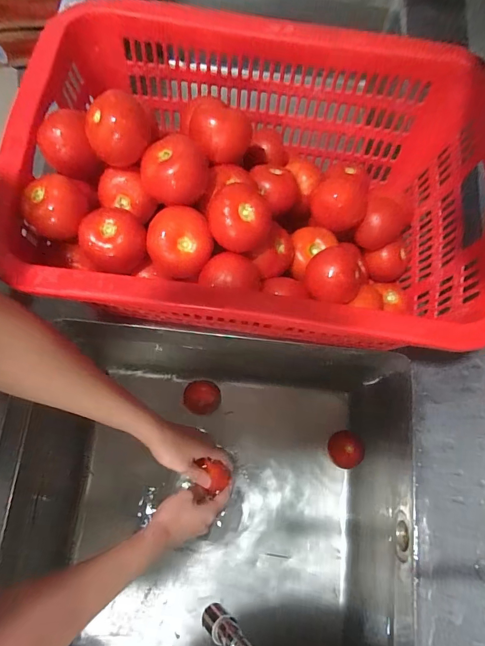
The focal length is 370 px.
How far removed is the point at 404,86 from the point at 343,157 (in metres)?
0.108

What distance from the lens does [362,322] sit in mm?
351

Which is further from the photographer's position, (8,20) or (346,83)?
(8,20)

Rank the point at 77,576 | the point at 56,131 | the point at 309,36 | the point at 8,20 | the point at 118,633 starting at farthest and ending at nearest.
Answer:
the point at 8,20 → the point at 118,633 → the point at 309,36 → the point at 56,131 → the point at 77,576

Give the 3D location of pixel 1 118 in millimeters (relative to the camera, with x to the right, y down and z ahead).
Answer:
(-880, -714, 1490)

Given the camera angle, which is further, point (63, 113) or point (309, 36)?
point (309, 36)

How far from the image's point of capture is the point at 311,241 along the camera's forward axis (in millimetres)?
470

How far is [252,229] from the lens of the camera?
383 mm

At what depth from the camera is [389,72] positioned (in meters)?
0.506

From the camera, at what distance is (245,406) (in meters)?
0.686

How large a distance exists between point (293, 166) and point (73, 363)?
35.4cm

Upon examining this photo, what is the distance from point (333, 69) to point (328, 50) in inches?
0.93

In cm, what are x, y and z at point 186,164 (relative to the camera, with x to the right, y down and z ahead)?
(-5.6, -15.0, 40.1)

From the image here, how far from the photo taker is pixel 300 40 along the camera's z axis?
18.93 inches

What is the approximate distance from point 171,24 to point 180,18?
13 millimetres

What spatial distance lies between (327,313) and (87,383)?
0.257m

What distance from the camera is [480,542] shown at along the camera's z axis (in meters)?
0.427

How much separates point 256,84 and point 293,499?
24.98 inches

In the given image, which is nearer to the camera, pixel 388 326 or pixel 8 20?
pixel 388 326

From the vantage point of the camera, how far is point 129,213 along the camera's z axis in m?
0.400

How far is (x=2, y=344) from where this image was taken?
1.090ft

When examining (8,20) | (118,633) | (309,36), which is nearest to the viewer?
(309,36)

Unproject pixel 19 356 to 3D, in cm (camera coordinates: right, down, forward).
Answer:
(-20.7, 3.6, 34.4)
